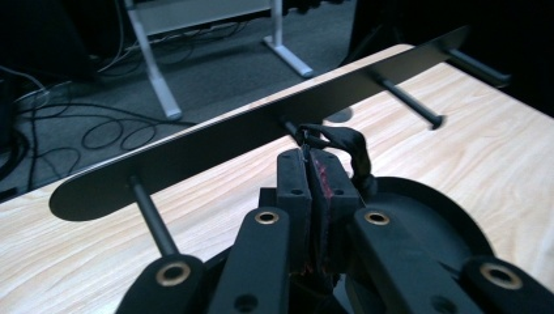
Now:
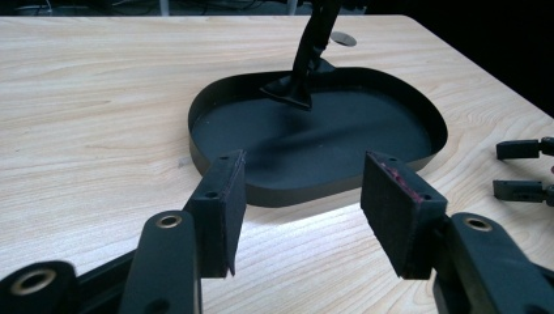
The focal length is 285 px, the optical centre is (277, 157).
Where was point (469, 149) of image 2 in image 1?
[532, 257]
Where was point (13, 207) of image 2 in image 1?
out of view
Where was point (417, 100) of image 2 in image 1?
[446, 204]
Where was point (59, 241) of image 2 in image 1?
out of view
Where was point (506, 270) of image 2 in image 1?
on the gripper
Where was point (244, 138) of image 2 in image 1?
out of view
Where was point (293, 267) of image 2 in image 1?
out of view
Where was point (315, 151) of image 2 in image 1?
out of view
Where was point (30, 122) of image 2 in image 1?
out of view
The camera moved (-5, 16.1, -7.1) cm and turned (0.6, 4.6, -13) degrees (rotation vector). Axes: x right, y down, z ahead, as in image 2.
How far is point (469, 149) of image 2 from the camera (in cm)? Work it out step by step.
Match in image 1: (532, 257)
Lens distortion: small
With the camera's turn undone = (532, 257) rotated by (-0.6, -4.6, 13) degrees = (468, 303)
Parallax in y = 303 - 149 = 154 px
Pixels from centre = 303 - 157 = 146 px
Depth = (focal length * move down - pixels from centre * move ahead) / parallax = (285 * 16.1 - 146 * (-7.1)) / 154 = (4588.5 - (-1036.6)) / 154 = 5625.1 / 154 = 36.5 cm
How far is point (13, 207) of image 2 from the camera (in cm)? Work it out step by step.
Match in image 1: out of view, so can't triangulate
Depth by eye ≈ 20.4 cm
